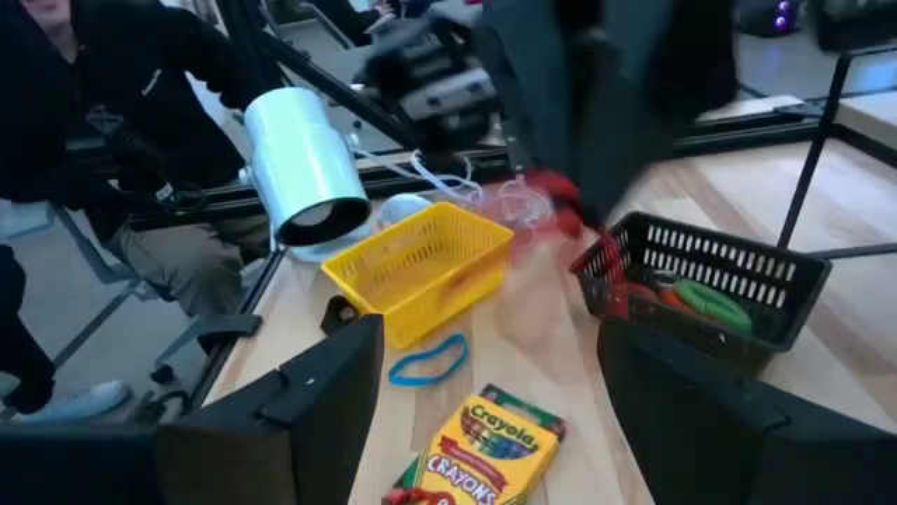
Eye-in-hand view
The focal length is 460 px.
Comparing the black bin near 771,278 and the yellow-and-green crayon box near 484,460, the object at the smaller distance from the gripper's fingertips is the yellow-and-green crayon box.
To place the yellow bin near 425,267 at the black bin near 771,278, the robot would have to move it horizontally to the right in the image.
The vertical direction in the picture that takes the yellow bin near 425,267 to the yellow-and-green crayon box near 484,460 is down.
